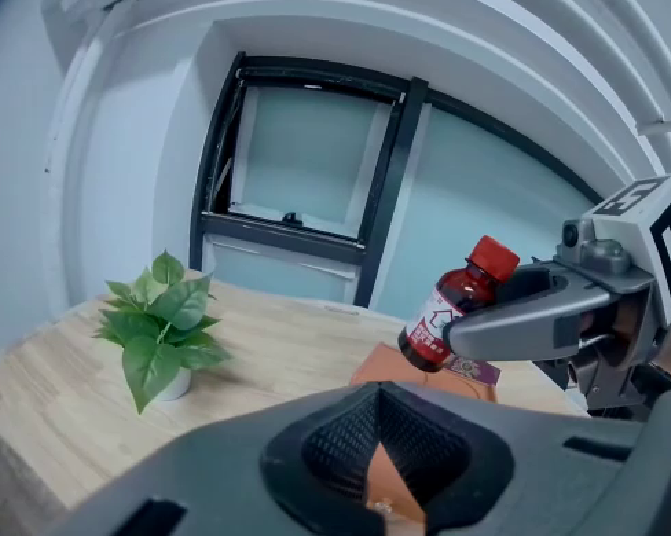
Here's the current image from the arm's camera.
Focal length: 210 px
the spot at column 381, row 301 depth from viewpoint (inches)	43
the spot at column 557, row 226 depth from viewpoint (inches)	34
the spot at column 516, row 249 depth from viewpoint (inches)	37
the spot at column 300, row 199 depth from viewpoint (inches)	45
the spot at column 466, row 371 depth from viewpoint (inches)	15
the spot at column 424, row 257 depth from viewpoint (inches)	40
